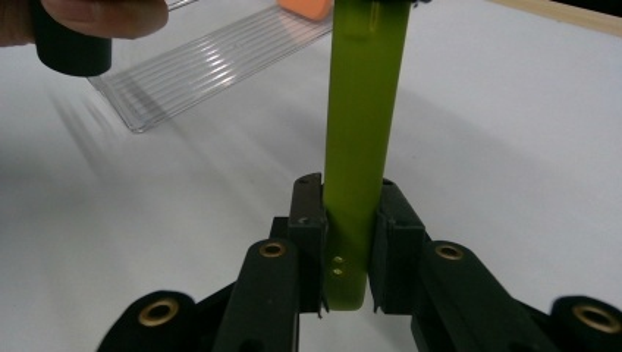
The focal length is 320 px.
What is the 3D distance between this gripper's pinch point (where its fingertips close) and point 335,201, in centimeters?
2.9

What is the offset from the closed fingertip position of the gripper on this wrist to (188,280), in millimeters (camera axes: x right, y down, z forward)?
(-72, 45, 51)

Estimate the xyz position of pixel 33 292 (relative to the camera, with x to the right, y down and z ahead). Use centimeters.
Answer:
(-14.6, 6.1, 16.6)

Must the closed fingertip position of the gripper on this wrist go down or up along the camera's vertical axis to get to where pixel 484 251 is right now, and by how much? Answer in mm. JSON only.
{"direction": "down", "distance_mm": 30}

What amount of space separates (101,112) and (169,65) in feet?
0.247

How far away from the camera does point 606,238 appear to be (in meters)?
0.160

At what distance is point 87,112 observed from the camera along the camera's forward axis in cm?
26.3

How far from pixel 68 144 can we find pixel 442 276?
278 mm

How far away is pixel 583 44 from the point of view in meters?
0.270

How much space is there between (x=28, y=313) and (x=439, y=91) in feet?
0.949

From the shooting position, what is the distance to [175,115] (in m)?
0.251

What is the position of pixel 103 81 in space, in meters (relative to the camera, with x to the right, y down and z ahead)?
(-0.190, -0.088, 0.290)

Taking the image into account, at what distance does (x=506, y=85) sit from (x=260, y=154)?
195 millimetres

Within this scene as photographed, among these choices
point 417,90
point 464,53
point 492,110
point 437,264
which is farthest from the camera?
point 464,53

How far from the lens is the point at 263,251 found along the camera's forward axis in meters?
0.071

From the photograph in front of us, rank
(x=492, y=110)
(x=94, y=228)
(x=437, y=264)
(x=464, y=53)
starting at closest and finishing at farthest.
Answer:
(x=437, y=264) < (x=94, y=228) < (x=492, y=110) < (x=464, y=53)

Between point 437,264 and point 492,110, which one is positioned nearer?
point 437,264

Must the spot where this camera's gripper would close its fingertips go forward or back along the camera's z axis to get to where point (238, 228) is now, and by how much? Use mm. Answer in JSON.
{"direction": "forward", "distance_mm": 69}

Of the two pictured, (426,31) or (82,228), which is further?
(426,31)

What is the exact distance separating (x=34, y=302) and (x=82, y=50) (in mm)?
130

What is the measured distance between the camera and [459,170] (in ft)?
0.638

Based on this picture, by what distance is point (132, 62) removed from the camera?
30.8 cm

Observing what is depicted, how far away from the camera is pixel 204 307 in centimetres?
6.3

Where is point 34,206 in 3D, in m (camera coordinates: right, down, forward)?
(-0.178, 0.019, 0.204)

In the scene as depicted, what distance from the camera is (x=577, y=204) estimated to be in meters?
0.174

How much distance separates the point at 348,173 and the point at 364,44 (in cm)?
3.0
